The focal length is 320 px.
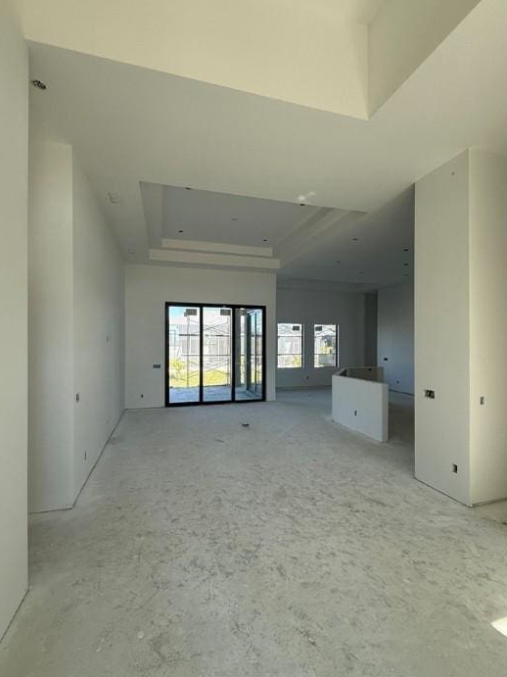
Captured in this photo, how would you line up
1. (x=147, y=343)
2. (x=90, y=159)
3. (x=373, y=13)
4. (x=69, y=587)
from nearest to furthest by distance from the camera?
(x=69, y=587) → (x=373, y=13) → (x=90, y=159) → (x=147, y=343)

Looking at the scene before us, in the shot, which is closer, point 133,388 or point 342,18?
point 342,18

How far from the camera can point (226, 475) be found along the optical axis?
3479mm

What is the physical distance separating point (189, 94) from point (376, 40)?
140 centimetres

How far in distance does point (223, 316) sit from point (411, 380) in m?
5.99

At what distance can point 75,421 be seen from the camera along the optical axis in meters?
2.82

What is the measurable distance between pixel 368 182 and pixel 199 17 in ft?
7.38

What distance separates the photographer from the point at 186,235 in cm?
625

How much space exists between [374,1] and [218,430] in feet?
16.7

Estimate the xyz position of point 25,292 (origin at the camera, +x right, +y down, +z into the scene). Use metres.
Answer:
(-1.30, -0.26, 1.78)

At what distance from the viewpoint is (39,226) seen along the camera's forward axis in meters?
2.68

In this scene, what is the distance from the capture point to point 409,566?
2060 mm

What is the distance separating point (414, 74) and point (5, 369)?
9.70 ft

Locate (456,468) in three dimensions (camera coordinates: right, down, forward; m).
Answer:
(1.90, 1.23, 2.98)

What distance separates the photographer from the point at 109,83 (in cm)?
210

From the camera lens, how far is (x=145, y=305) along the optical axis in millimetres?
7046

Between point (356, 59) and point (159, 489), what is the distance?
159 inches

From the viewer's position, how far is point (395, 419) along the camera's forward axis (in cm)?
625

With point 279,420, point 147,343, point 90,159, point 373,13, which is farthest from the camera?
point 147,343

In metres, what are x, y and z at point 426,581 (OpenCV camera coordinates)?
(1.06, 1.49, 1.93)

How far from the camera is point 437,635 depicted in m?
1.56

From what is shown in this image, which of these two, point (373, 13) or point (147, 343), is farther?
point (147, 343)

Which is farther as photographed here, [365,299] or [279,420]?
[365,299]
